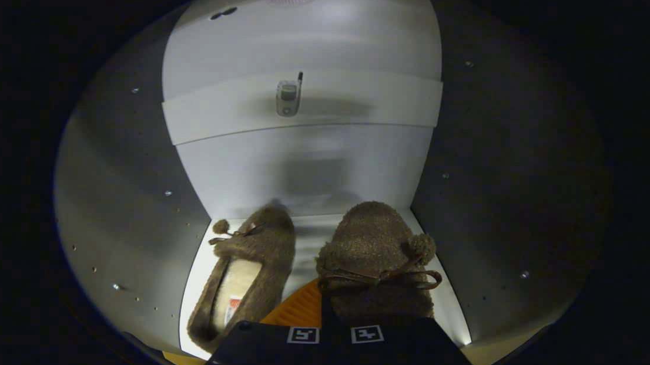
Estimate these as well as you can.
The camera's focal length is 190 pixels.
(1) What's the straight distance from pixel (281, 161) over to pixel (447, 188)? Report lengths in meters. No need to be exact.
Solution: 0.20
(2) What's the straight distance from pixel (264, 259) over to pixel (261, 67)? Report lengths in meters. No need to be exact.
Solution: 0.21
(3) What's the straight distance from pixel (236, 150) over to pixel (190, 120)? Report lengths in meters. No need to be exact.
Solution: 0.08
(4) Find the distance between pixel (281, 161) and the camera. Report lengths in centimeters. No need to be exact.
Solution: 23
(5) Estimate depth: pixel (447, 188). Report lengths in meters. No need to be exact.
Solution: 0.19
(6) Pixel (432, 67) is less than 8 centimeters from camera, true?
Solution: no
